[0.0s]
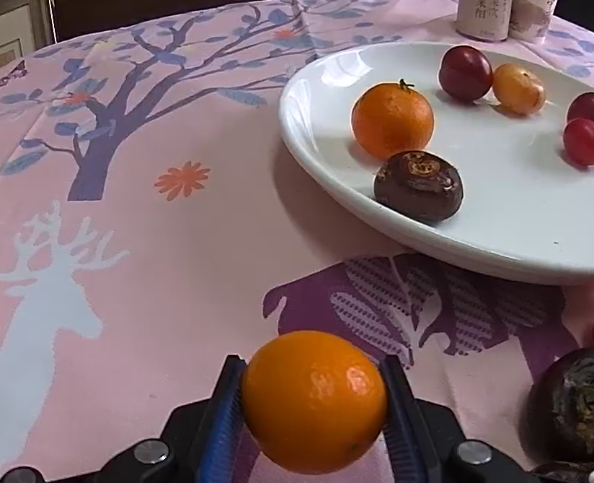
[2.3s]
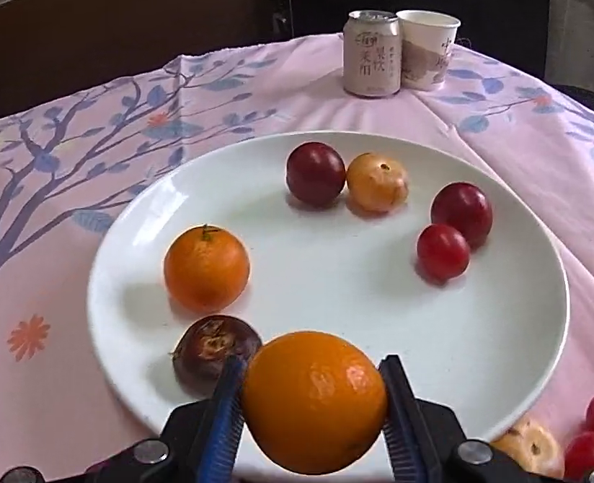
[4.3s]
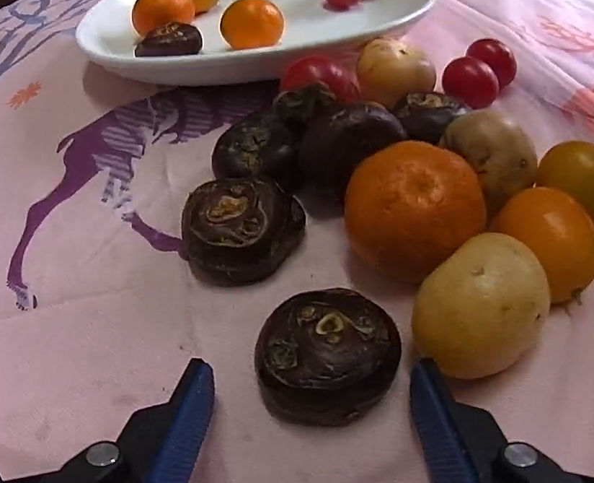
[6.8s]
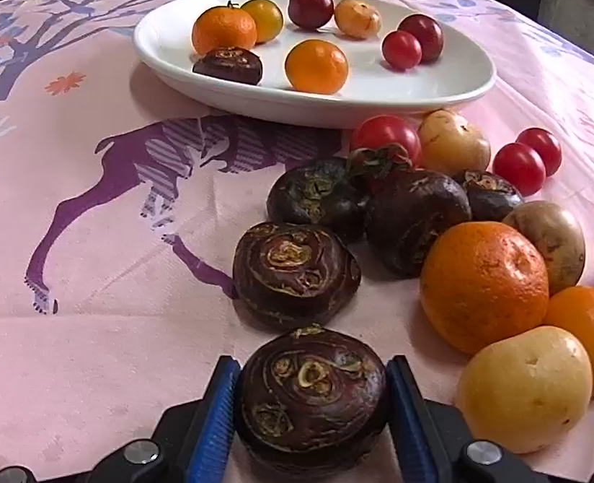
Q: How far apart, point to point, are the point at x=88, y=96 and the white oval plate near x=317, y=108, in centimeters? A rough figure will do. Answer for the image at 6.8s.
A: Approximately 17 centimeters.
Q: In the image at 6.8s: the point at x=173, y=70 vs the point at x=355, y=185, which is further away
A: The point at x=173, y=70.
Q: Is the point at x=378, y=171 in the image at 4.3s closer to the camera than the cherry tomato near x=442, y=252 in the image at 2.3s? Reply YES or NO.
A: YES.
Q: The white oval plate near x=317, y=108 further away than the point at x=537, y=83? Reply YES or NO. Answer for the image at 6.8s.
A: NO.
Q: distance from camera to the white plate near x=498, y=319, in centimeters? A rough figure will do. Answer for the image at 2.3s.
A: Approximately 22 centimeters.
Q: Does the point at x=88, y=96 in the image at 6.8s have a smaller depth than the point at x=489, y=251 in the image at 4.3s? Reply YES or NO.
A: NO.
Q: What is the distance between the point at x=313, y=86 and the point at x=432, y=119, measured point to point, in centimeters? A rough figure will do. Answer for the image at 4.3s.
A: Approximately 6 centimeters.
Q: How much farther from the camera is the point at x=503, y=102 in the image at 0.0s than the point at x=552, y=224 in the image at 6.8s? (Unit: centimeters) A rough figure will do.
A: 14 centimeters.
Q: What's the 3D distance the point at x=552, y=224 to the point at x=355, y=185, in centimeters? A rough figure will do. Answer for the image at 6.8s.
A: Approximately 8 centimeters.
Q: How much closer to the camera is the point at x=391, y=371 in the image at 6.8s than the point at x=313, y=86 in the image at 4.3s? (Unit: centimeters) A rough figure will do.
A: 5 centimeters.
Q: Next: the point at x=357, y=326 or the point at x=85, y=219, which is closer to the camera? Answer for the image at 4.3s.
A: The point at x=357, y=326.
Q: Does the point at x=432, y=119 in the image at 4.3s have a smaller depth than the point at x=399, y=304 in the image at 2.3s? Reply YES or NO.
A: YES.
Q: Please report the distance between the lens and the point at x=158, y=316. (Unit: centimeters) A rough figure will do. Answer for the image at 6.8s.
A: Approximately 15 centimeters.
